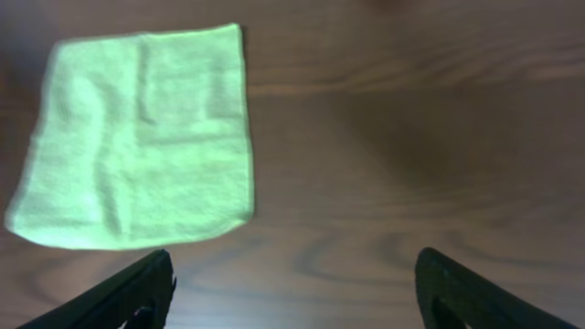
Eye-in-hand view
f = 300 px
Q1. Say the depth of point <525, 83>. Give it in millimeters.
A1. Around 363 millimeters.

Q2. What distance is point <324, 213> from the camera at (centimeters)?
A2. Around 34 centimeters.

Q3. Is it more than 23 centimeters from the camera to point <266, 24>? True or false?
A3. True.

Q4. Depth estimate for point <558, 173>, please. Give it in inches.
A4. Around 13 inches.

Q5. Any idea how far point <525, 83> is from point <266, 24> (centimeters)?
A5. Around 34 centimeters.

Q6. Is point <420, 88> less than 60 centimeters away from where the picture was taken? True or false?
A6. True.

